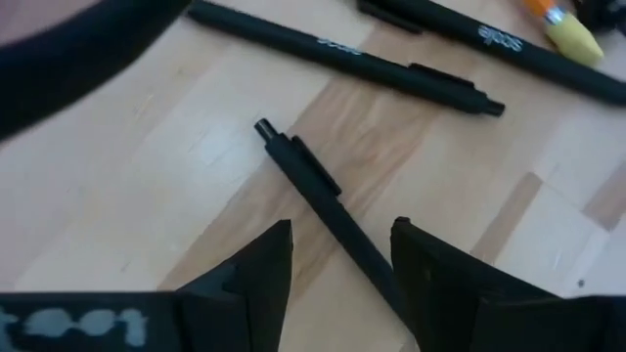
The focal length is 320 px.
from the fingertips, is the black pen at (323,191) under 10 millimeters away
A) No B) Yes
A
